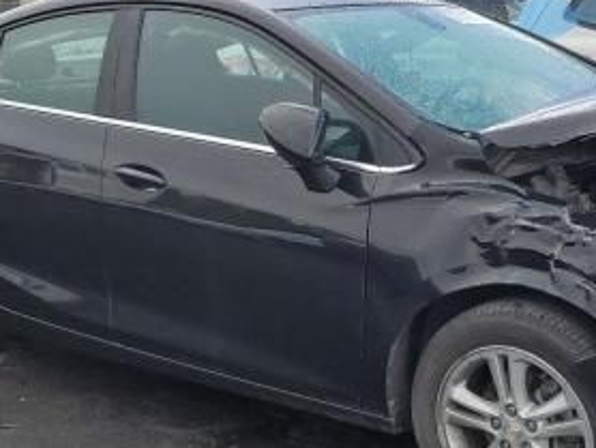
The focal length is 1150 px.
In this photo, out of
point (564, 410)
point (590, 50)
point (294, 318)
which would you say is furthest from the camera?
point (590, 50)

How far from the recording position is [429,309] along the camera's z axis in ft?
11.1

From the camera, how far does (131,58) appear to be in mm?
4289

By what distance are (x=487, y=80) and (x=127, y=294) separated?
1.51 meters

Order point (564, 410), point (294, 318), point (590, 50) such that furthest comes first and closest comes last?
point (590, 50), point (294, 318), point (564, 410)

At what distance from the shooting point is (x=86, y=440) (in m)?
4.31

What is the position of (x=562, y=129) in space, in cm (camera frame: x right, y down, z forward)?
(74, -27, 320)

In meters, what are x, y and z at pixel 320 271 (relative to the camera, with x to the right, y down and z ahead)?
(0.07, 0.15, 3.62)

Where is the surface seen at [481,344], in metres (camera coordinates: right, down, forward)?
(0.52, 0.34, 3.24)

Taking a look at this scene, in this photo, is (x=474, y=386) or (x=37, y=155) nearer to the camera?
(x=474, y=386)

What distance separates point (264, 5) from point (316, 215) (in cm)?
86

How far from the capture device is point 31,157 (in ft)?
14.8

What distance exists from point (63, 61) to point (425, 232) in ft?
6.25

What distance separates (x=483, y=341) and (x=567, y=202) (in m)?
0.46

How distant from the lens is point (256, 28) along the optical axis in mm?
3955

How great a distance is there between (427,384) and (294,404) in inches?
23.5

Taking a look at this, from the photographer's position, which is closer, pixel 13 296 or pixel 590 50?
pixel 13 296

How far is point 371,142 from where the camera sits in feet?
11.7

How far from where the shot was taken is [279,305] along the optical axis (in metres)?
3.76

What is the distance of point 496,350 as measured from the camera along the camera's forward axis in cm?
322

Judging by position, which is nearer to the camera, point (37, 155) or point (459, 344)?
point (459, 344)

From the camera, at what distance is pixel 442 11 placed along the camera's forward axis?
4622 millimetres

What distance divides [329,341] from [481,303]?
579 mm
